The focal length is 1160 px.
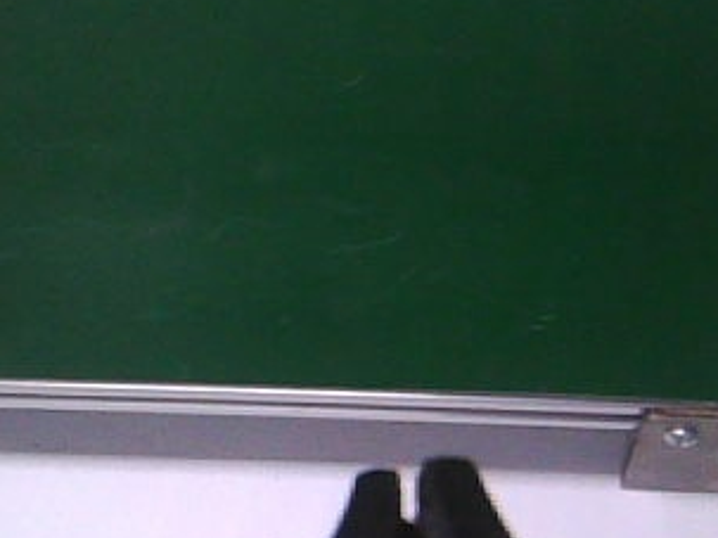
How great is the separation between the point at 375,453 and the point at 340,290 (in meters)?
0.059

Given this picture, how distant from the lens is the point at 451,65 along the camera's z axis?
11.82 inches

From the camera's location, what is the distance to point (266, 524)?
33.1 centimetres

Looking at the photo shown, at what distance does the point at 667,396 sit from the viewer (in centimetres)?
26.2

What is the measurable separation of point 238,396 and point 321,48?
0.095m

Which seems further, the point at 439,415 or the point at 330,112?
the point at 330,112

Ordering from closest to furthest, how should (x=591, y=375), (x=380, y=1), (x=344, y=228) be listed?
(x=591, y=375) → (x=344, y=228) → (x=380, y=1)

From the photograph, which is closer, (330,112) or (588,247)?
(588,247)

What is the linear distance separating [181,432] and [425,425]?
78 millimetres

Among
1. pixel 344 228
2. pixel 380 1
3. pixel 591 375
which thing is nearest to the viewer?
pixel 591 375

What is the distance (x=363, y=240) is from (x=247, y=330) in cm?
3.5

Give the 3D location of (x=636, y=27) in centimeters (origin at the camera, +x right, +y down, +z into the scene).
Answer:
(7.2, -6.3, 29.9)

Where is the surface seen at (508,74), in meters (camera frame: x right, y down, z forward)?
(0.038, -0.050, 0.298)

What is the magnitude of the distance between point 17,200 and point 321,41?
0.087 m

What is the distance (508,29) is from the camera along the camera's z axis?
30.3 cm

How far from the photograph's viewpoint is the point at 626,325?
269 mm

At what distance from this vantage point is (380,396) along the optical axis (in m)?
0.269

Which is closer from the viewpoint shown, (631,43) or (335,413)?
(335,413)

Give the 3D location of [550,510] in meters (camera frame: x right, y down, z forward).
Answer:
(0.053, 0.067, 0.324)

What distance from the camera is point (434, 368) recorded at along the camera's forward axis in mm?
269

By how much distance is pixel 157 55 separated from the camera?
1.015 ft

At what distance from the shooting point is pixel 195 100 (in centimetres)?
30.3

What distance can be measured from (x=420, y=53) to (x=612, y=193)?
2.47 inches
